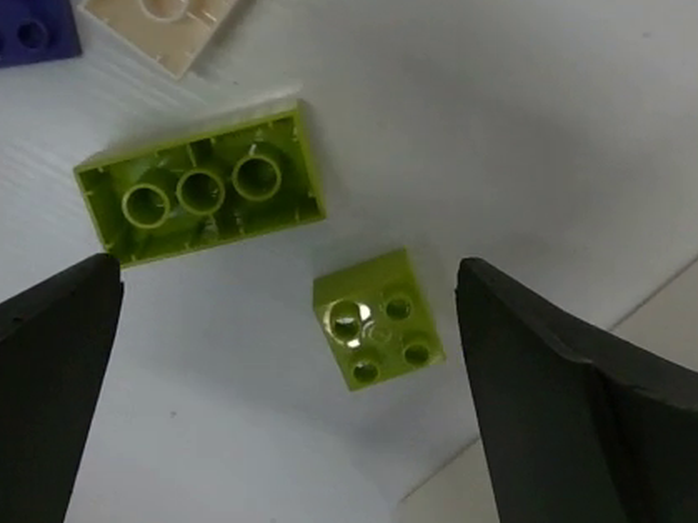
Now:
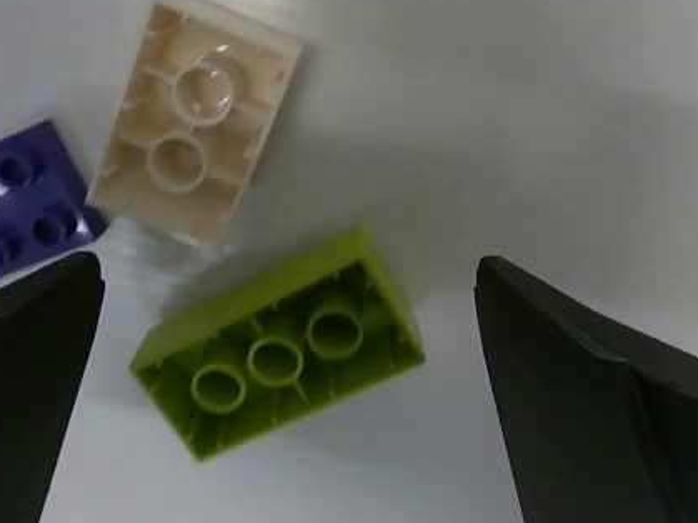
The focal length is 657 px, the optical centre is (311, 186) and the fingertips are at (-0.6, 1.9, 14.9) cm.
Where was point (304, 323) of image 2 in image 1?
[232, 164]
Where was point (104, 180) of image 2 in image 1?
out of view
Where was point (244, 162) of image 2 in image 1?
[217, 12]
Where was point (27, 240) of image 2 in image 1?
[11, 40]
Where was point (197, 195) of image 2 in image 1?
[172, 27]
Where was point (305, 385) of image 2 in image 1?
[220, 221]
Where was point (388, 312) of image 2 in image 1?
[304, 175]
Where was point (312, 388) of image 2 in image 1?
[225, 224]
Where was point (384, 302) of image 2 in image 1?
[303, 162]
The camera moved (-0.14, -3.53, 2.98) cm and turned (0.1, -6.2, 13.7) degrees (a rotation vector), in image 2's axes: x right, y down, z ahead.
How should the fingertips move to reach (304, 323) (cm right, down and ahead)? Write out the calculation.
In image 1: (232, 164)
Lens distortion: small
Corrected for the turn = (232, 164) rotated by (-0.1, 6.2, -13.7) degrees = (300, 176)
Shift in y = 176 - 323 = -147 px
Pixels from centre = 176 - 186 = -10 px
Depth = (focal length · move down - pixels from centre · move ahead) / shift = (657 · (-3.53) - (-10) · 2.98) / (-147) = (-2319.21 - (-29.8)) / (-147) = -2289.41 / (-147) = 15.6 cm
Right of the camera = (x - centre x) · depth / focal length = (304 - 311) · 15.6 / 657 = -0.2 cm
Down from the camera = (y - centre y) · depth / focal length = (323 - 186) · 15.6 / 657 = 3.3 cm
From the fingertips = (right, down, depth) - fingertips = (-0.2, 3.3, 15.6) - (-0.6, 1.9, 14.9) = (0.4, 1.4, 0.7) cm
Would the fingertips close on that exact spot? maybe
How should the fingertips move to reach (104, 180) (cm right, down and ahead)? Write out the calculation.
In image 1: out of view, so can't triangulate
Depth ≈ 14.3 cm
Right of the camera = (x - centre x) · depth / focal length = (104 - 311) · 14.3 / 657 = -4.5 cm
Down from the camera = (y - centre y) · depth / focal length = (180 - 186) · 14.3 / 657 = -0.1 cm
From the fingertips = (right, down, depth) - fingertips = (-4.5, -0.1, 14.3) - (-0.6, 1.9, 14.9) = (-3.9, -2.0, -0.6) cm
Would the fingertips close on that exact spot? maybe
